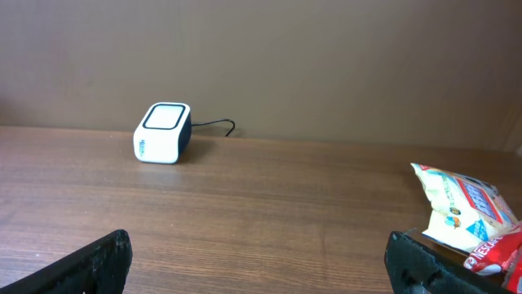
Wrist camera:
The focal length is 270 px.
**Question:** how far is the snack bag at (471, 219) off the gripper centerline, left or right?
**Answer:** Should be 11 in right.

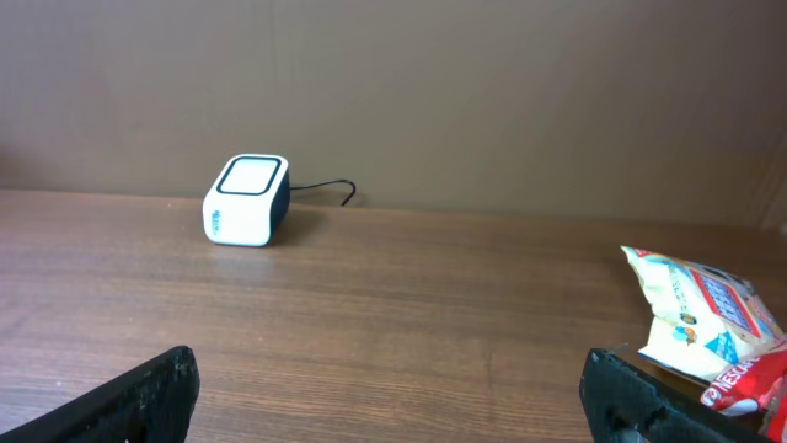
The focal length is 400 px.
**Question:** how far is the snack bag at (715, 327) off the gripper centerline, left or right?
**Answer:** Should be 11 in right.

